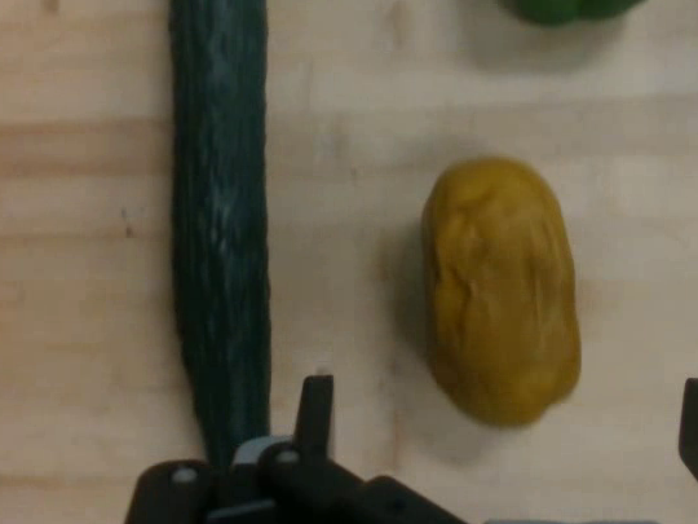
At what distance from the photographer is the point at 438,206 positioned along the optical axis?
10.65 inches

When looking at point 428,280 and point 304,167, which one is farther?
point 304,167

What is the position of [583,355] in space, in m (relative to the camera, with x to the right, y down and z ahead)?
(0.089, 0.035, 0.295)

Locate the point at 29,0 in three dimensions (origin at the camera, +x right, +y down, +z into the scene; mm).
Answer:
(-138, -113, 345)

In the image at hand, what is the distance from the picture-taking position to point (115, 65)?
1.100 ft

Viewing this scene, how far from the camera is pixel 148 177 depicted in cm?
32.5

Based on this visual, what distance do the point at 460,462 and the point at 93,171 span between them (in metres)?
0.189

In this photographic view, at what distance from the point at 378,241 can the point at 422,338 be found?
42mm

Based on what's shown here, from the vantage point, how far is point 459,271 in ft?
0.846

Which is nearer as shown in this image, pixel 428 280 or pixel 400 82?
pixel 428 280

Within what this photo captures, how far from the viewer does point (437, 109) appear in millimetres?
317

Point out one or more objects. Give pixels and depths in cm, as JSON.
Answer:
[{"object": "cucumber", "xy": [220, 193], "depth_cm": 28.3}, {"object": "potato", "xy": [500, 291], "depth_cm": 25.3}, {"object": "board", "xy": [66, 273], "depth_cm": 32.3}]

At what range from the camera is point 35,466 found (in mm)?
311

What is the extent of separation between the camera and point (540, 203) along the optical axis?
26.2 cm

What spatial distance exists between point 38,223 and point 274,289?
0.336ft

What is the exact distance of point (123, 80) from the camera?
1.095ft
